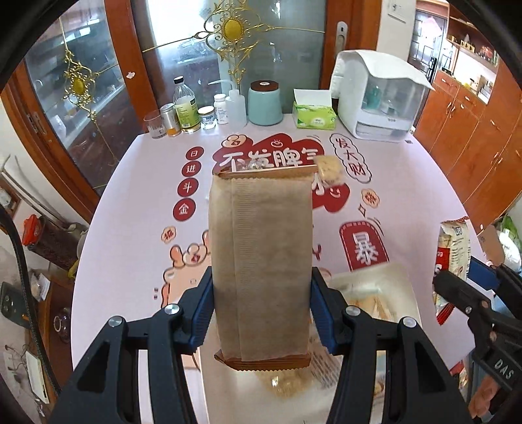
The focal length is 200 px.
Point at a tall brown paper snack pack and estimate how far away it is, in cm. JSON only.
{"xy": [261, 254], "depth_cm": 9.5}
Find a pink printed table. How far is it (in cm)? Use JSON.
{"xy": [130, 195], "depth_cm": 45.6}
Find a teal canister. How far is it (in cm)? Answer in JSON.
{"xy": [265, 102], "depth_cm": 52.3}
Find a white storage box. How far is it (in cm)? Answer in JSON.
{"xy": [382, 104], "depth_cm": 44.3}
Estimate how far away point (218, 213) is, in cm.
9.5
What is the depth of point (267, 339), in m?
0.093
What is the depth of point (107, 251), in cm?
36.9
